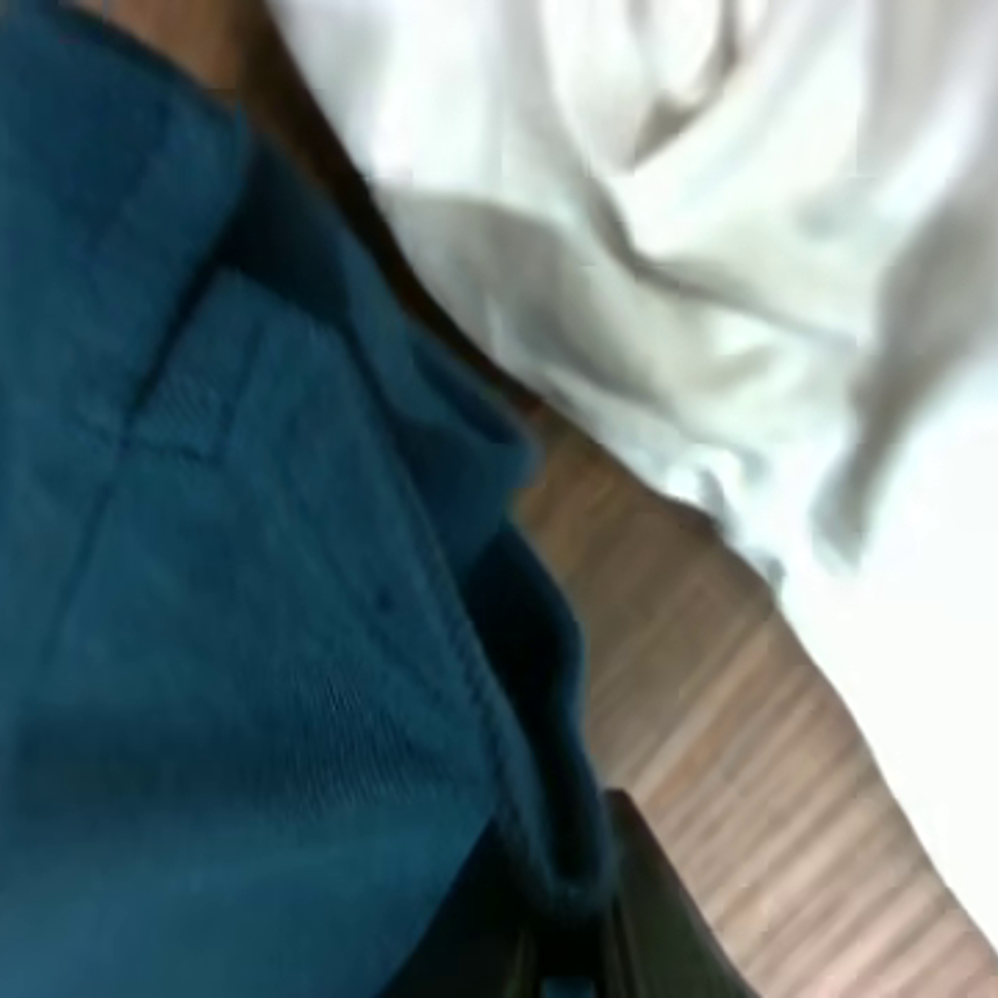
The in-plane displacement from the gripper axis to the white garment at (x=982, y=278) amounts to 1.9 in right and 2.0 in up.
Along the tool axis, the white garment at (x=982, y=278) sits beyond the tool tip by 1.5 in.
